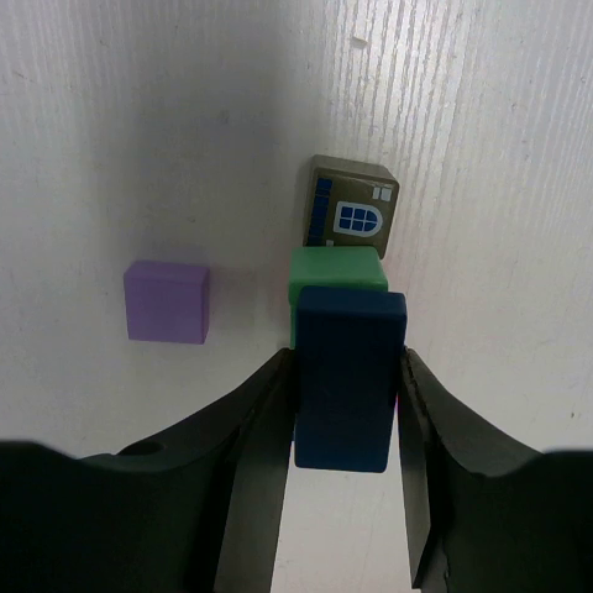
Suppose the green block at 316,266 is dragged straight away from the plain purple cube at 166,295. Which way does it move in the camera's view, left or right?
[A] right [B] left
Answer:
A
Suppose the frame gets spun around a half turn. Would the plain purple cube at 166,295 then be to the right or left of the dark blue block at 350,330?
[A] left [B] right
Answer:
B
